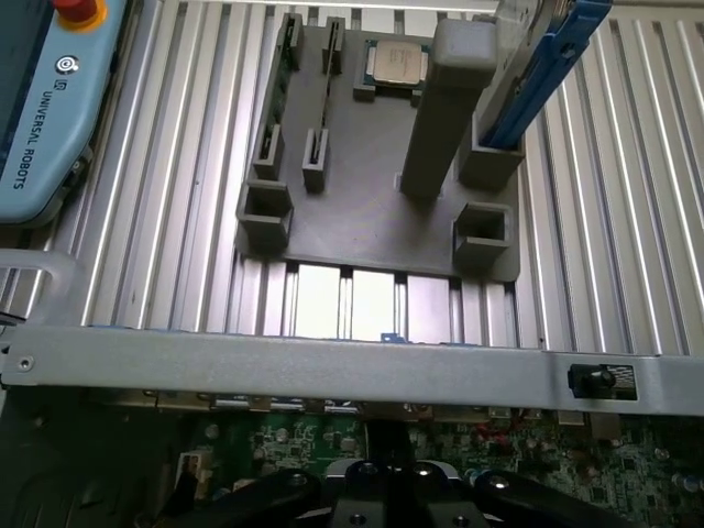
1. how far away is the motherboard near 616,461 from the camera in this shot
Approximately 25.7 centimetres
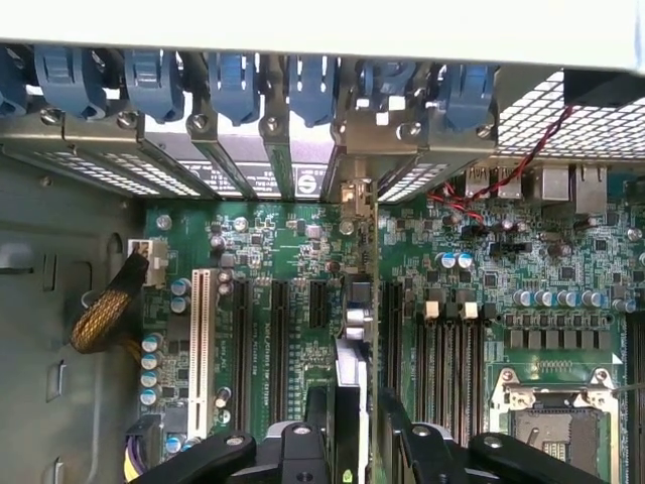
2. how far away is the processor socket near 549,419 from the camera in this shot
Approximately 22.2 centimetres
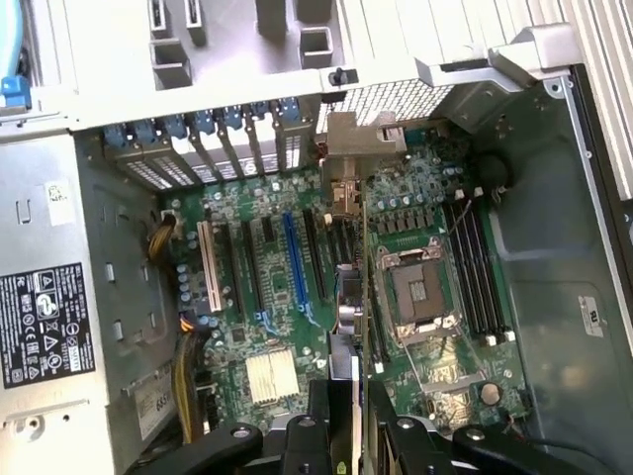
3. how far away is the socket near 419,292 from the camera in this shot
Approximately 39.0 centimetres
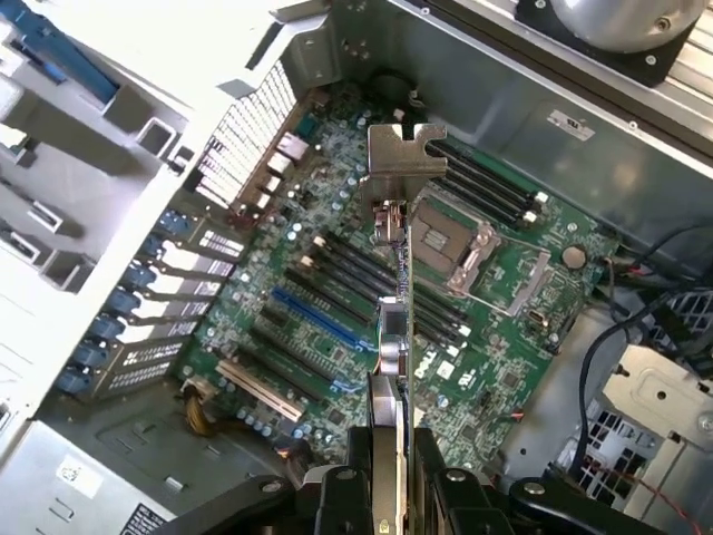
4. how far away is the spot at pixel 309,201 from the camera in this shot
Approximately 40.4 centimetres
